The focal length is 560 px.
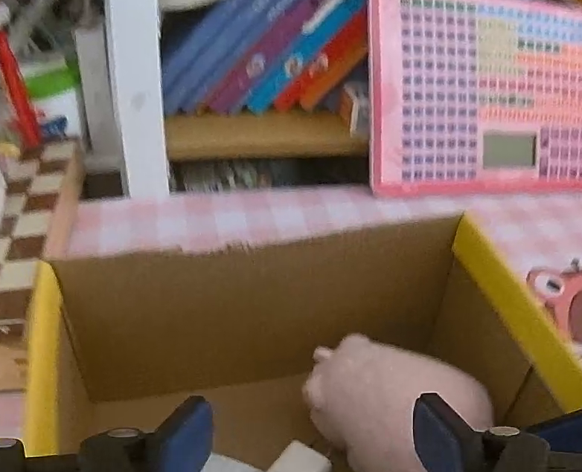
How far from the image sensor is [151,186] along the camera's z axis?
20.65 inches

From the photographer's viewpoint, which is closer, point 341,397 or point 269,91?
point 341,397

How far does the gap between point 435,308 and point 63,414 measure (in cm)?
22.8

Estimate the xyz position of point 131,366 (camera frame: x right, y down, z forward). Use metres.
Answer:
(-0.094, 0.075, 0.313)

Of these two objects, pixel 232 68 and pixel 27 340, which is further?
pixel 232 68

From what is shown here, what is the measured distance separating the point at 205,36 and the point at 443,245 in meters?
0.346

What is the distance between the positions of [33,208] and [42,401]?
0.257 m

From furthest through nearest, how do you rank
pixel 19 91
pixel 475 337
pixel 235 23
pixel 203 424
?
1. pixel 235 23
2. pixel 19 91
3. pixel 475 337
4. pixel 203 424

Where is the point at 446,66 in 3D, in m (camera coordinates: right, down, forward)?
(0.152, -0.170, 0.520)

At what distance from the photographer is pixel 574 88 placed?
1.811ft

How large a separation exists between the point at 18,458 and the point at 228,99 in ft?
1.710

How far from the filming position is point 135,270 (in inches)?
10.83

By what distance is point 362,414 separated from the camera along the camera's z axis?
0.870 ft

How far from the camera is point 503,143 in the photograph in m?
0.549

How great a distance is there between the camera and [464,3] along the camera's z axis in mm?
510

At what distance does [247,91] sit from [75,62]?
18.4cm

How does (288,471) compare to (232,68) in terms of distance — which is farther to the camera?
(232,68)

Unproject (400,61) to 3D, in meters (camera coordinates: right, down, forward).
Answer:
(0.102, -0.168, 0.509)

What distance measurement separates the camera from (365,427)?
262mm

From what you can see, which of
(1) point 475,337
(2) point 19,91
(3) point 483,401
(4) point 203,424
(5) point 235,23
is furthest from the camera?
(5) point 235,23

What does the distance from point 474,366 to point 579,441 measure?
14.0 cm

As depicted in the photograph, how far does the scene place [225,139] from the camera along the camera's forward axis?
21.38 inches

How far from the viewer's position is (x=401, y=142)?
527mm
